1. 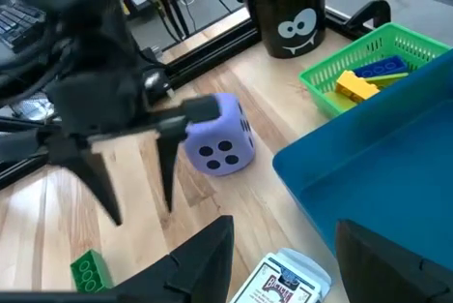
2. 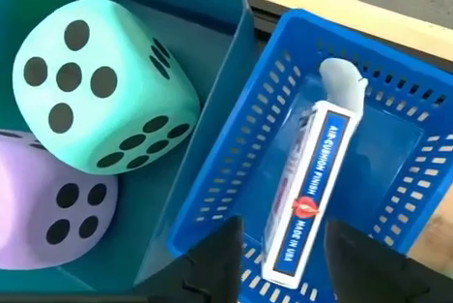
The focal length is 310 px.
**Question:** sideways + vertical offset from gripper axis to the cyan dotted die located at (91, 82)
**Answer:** Left: 98 mm and up: 44 mm.

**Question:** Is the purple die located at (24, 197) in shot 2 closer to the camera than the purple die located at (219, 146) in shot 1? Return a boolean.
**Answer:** True

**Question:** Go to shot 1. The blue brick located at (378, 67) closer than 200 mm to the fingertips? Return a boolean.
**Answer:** False

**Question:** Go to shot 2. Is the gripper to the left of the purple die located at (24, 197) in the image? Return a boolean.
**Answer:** False

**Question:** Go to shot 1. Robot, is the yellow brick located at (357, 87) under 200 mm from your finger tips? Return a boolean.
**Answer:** False

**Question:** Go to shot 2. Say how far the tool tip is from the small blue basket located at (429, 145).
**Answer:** 120 mm.

